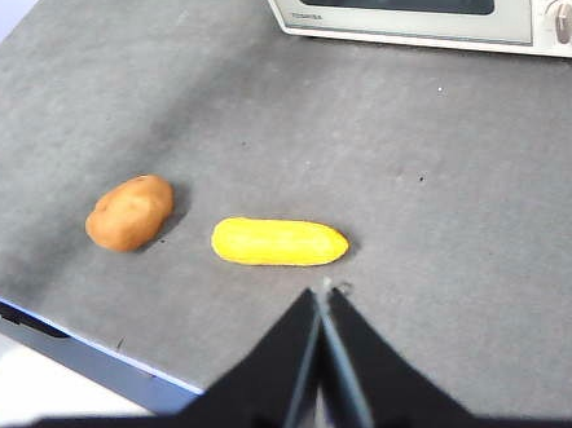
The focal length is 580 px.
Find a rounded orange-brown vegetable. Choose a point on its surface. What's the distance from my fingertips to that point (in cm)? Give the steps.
Where the fingertips would meet: pixel (328, 329), depth ≈ 12.3 cm
Rounded orange-brown vegetable: pixel (130, 214), depth ≈ 58.9 cm
Ahead = object depth − fingertip depth = 58.9 − 12.3 = 46.6 cm
Right of the fingertips ≈ -19.6 cm
Down from the fingertips ≈ -0.5 cm
Distance = √(ahead² + right² + down²) = √(46.6² + (-19.6)² + (-0.5)²) = 50.6 cm
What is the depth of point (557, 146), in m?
0.54
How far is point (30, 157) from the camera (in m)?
0.77
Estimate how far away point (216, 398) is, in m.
0.08
